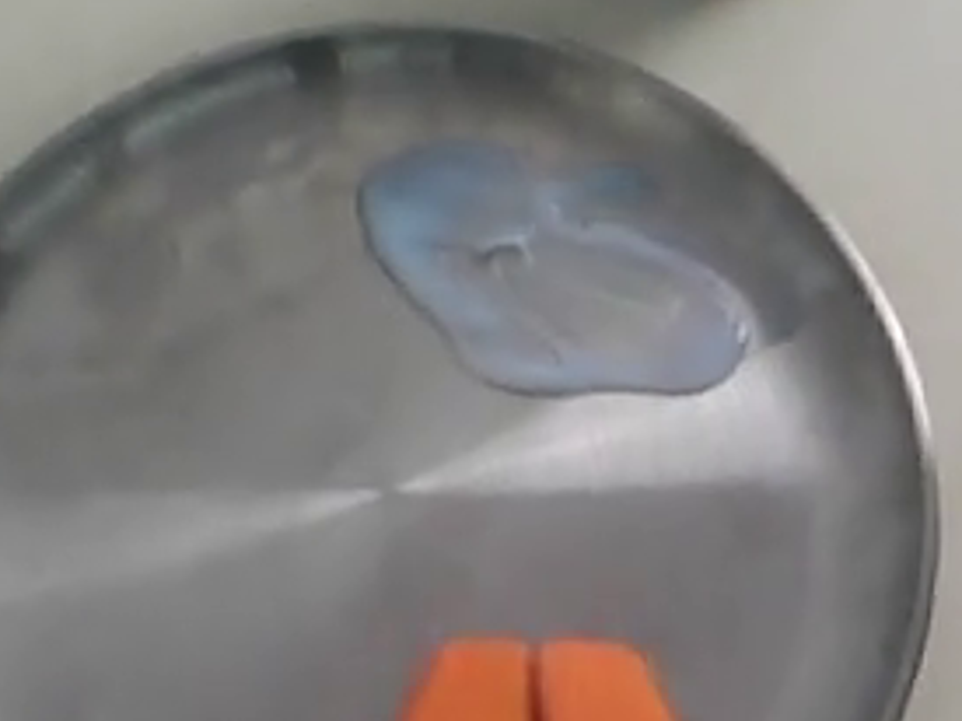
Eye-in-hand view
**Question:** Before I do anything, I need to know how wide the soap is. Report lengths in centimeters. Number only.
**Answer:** 8.7

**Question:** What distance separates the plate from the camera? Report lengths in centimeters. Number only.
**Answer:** 41.8

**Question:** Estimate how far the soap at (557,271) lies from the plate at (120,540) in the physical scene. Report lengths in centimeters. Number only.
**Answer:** 12.9

